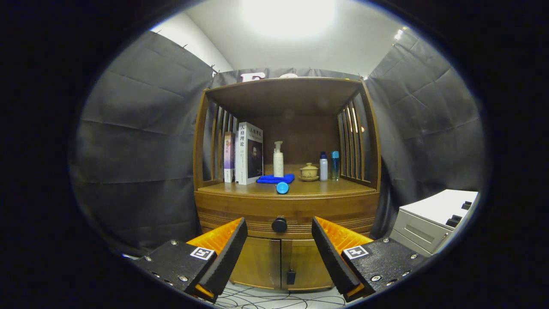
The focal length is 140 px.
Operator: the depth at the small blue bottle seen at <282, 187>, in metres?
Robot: It's about 0.351 metres away.
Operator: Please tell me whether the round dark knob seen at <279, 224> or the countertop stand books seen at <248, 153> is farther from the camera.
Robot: The countertop stand books lies farther out.
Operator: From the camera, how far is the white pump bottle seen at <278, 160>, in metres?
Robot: Roughly 0.599 metres from the viewpoint.
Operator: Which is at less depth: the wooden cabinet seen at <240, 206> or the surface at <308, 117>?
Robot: The closer one is the wooden cabinet seen at <240, 206>.
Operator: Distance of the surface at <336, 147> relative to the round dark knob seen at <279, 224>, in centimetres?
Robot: My estimate is 54.1 centimetres.
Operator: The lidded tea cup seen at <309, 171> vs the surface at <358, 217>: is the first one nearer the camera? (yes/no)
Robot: No.
